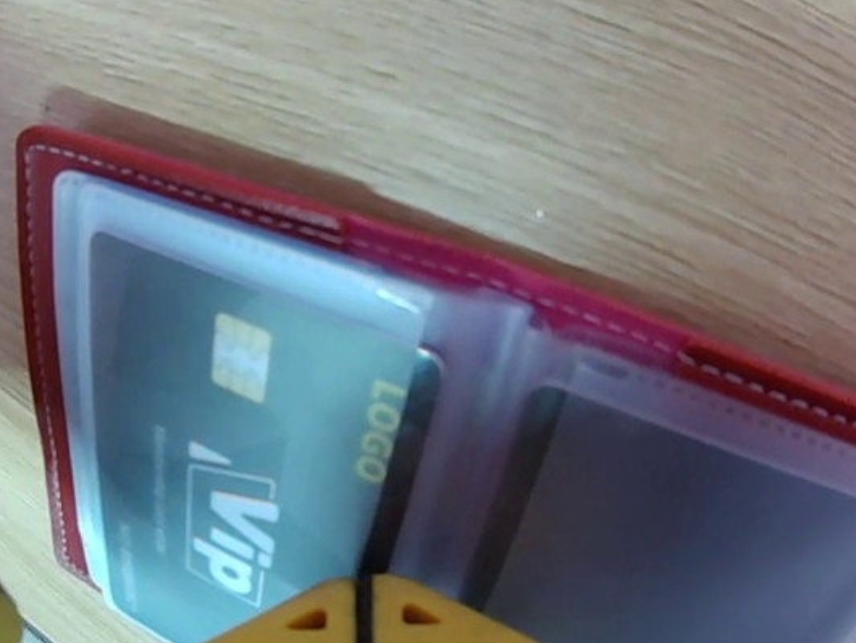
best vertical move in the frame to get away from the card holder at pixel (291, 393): down
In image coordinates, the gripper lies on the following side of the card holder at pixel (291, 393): right.
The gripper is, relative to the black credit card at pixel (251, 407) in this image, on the right.
